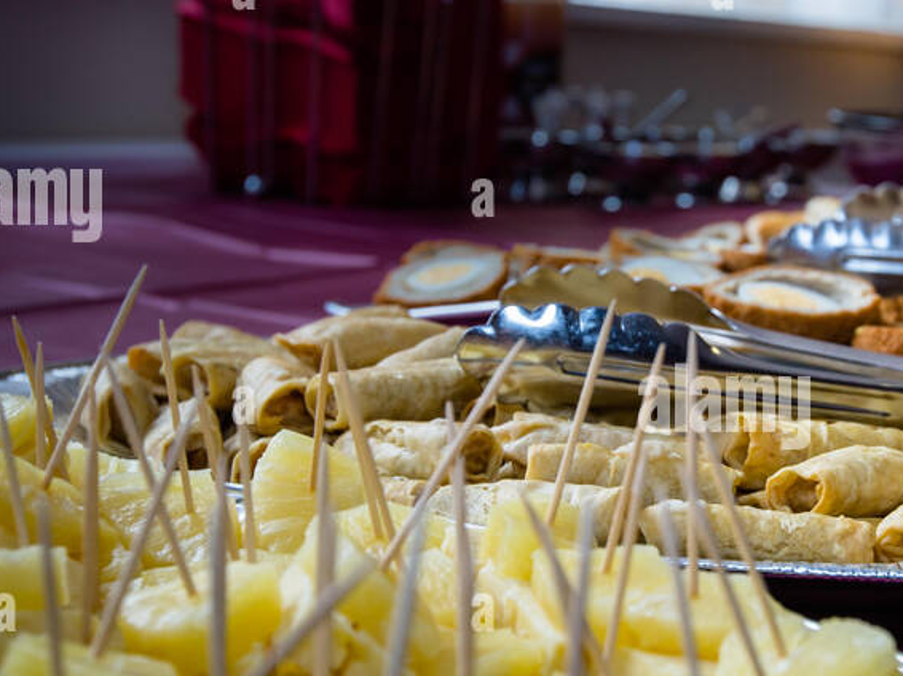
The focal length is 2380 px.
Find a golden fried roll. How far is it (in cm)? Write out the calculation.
Pixel: (771, 533)
Edges: (640, 520), (875, 546)
Apparent size = sqrt((875 - 640)^2 + (546 - 520)^2) = 236 px
Real size ≈ 6.0 cm
Distance from the camera = focal length * real size / apparent size = 2380 * 6.0 / 236 = 60.5 cm
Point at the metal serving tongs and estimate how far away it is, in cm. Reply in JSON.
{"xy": [750, 365], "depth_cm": 68.7}
